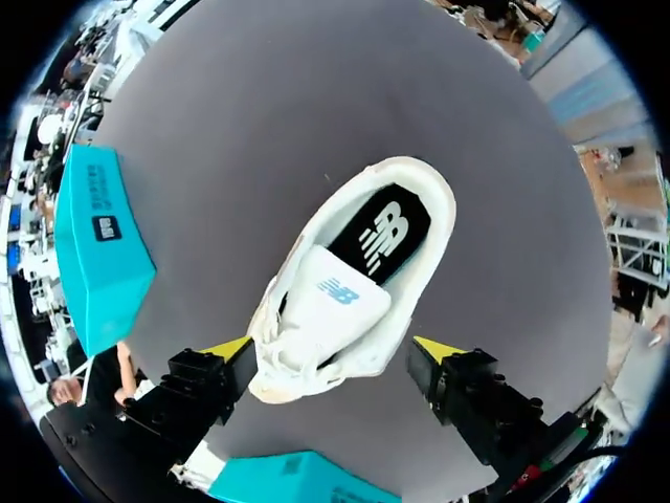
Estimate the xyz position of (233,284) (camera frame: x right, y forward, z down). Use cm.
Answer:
(-12.3, 25.4, 3.4)

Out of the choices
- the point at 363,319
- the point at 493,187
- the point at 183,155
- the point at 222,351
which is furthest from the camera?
the point at 183,155

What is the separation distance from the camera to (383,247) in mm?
173

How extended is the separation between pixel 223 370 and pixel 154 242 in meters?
0.331

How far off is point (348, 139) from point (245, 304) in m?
0.225

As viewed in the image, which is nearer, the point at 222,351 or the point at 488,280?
the point at 222,351

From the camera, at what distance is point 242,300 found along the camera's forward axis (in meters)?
0.255

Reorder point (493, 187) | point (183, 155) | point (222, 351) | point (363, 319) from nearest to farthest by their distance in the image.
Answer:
point (222, 351), point (363, 319), point (493, 187), point (183, 155)

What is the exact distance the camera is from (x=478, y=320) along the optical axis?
0.212m

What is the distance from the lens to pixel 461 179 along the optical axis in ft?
0.643

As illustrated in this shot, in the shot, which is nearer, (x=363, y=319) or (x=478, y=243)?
(x=363, y=319)

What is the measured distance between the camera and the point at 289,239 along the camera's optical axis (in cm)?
23.5

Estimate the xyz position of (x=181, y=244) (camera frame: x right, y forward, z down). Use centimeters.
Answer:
(-21.6, 26.2, -1.7)

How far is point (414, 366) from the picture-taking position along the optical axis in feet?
0.315

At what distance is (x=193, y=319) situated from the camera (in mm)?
277

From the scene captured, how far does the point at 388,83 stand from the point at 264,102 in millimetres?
152

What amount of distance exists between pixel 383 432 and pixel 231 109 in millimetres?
510

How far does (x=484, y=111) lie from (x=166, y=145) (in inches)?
17.95

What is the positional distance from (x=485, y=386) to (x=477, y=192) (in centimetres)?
20.9

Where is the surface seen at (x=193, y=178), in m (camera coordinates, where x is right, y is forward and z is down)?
(-0.192, 0.246, -0.107)

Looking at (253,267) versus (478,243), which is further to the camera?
(253,267)

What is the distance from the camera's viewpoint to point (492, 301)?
206 mm

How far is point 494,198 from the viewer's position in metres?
0.191
